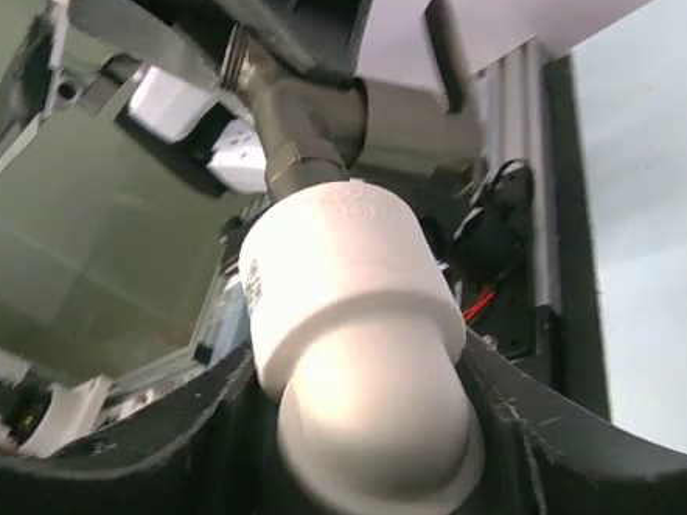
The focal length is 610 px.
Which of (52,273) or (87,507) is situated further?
(52,273)

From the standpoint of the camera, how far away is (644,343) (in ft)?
1.282

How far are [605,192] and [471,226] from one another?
4.76 inches

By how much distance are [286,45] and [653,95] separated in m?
0.421

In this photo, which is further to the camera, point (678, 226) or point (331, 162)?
point (678, 226)

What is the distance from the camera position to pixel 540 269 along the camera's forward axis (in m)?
0.479

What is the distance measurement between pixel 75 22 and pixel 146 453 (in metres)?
0.211

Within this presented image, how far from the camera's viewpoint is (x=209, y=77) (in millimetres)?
214

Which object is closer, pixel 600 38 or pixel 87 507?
pixel 87 507

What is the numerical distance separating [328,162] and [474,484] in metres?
0.092

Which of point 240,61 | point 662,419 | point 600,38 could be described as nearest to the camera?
point 240,61

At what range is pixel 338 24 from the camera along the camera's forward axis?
0.214 meters

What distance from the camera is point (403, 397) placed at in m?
0.102

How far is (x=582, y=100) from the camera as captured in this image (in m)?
0.569

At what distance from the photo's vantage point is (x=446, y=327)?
121 mm

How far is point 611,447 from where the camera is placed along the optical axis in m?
0.069

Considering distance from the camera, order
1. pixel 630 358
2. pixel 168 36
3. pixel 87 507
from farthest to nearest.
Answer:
pixel 630 358
pixel 168 36
pixel 87 507

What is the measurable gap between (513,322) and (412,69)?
40.5cm

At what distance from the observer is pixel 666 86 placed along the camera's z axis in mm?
498

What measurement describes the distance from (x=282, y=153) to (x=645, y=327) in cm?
32.7

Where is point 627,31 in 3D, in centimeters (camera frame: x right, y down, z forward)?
(27.5, -21.9, 57.5)

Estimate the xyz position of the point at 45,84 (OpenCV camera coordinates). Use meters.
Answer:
(-0.304, -0.176, 0.630)

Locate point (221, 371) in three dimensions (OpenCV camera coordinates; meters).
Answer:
(-0.021, 0.020, 0.108)
